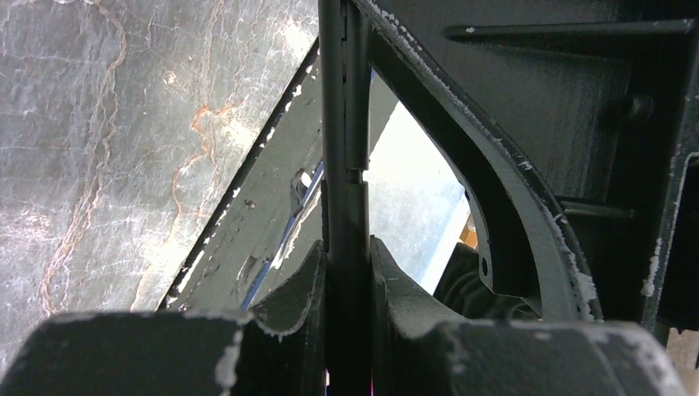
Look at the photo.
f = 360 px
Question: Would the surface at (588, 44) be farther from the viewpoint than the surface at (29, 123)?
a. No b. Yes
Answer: a

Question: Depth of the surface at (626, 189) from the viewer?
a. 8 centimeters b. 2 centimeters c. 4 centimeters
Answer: a

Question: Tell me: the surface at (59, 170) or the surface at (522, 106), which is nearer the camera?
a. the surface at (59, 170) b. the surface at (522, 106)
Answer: b

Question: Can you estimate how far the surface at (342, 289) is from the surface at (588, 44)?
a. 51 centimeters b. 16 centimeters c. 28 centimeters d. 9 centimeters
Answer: d

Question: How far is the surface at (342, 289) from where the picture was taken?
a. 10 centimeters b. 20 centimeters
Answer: a

